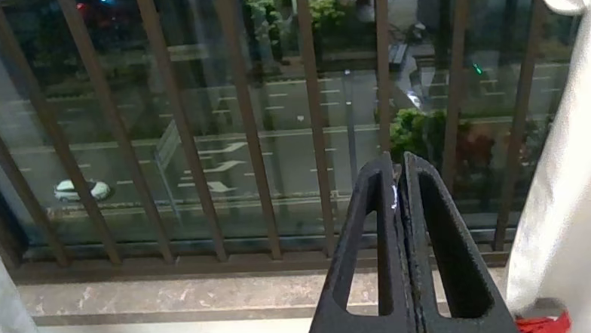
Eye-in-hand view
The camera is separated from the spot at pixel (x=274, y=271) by 1178 millimeters.
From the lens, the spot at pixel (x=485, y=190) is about 1032 millimeters away.
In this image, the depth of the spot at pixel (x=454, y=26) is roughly 828 millimeters.
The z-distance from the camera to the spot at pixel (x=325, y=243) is 1139 millimeters.
